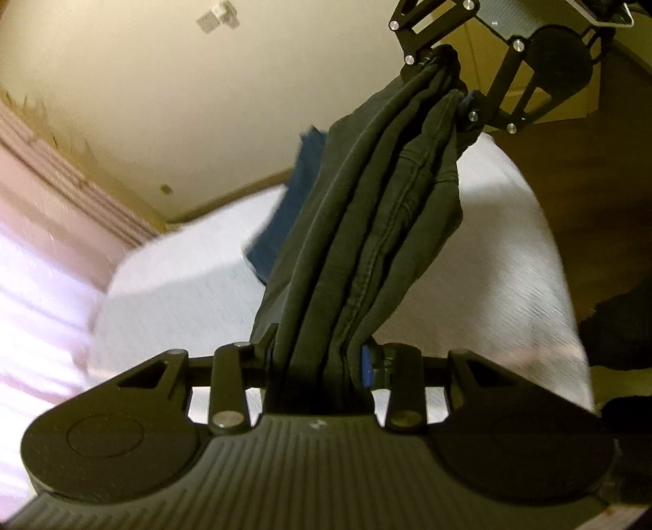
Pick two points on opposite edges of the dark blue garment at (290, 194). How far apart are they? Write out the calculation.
Actual size ≈ 30.3 cm
Opposite edges: (255, 271), (320, 131)
Size in pixels = √((320 − 255)² + (271 − 131)²) = 154 px
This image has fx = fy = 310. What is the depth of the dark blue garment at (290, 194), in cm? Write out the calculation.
Distance = focal length × actual size / size in pixels = 310 × 30.3 / 154 = 61.0 cm
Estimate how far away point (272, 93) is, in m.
1.32
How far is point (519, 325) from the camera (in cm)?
38.4
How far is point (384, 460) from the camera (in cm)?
5.1
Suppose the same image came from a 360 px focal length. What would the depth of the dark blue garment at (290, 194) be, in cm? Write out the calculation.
Distance = focal length × actual size / size in pixels = 360 × 30.3 / 154 = 70.8 cm
